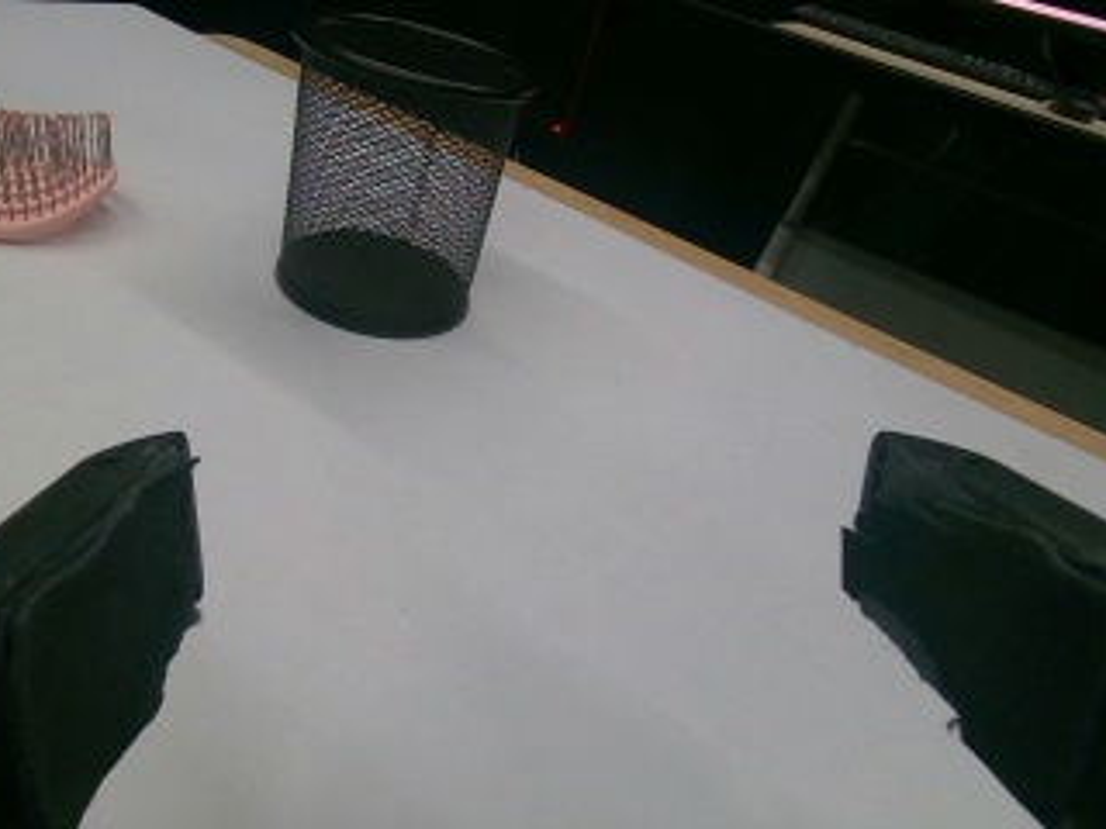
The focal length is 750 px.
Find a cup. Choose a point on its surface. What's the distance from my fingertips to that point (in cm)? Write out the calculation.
Where the fingertips would meet: at (521, 458), depth ~ 11.2 cm
Cup: at (399, 177), depth ~ 25.8 cm
Forward = object depth - fingertip depth = 25.8 - 11.2 = 14.6 cm
Right of the fingertips ~ -3.0 cm
Down from the fingertips ~ -8.8 cm
Distance = sqrt(forward**2 + right**2 + down**2) = sqrt(14.6**2 + (-3.0)**2 + (-8.8)**2) = 17.3 cm
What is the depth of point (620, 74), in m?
1.819
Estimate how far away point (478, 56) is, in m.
0.297
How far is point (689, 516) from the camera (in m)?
0.252
